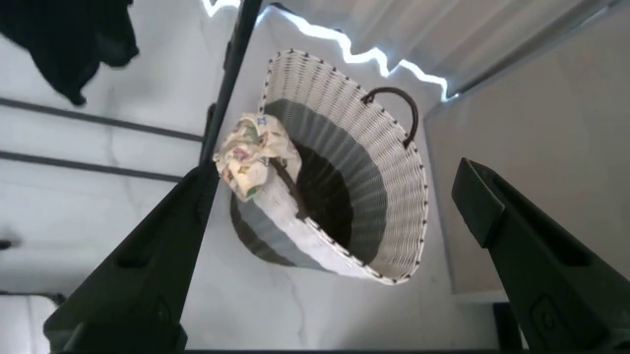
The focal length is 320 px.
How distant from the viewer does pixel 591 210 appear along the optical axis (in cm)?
87.7

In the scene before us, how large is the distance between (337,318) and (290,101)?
0.668 meters

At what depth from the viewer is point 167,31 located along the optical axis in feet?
3.552

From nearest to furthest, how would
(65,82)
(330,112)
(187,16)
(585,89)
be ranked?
(65,82)
(330,112)
(585,89)
(187,16)

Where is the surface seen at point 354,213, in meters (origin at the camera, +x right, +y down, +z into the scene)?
(0.123, 0.105, 0.918)

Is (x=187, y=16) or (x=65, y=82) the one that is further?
(x=187, y=16)

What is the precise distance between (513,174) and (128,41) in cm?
116.8

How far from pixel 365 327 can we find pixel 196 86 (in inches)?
38.00

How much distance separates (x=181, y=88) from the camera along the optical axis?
1.032 metres

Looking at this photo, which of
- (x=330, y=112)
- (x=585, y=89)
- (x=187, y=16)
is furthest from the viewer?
(x=187, y=16)

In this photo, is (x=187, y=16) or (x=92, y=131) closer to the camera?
(x=92, y=131)

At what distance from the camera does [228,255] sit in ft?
2.997

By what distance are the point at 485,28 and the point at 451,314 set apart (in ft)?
3.810

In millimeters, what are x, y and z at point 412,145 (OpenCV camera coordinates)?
(222, -71, 702)

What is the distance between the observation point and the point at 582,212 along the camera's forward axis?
894 millimetres

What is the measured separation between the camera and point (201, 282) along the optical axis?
86.0 centimetres

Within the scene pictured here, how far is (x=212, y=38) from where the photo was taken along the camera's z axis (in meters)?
1.146

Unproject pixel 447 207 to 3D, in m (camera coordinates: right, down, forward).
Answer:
(0.546, 0.124, 1.283)

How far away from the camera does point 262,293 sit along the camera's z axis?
0.918m

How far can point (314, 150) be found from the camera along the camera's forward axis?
3.108ft

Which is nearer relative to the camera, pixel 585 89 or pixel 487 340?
pixel 585 89

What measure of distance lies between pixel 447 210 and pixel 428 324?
1.432 ft

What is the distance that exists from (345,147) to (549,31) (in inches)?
41.41
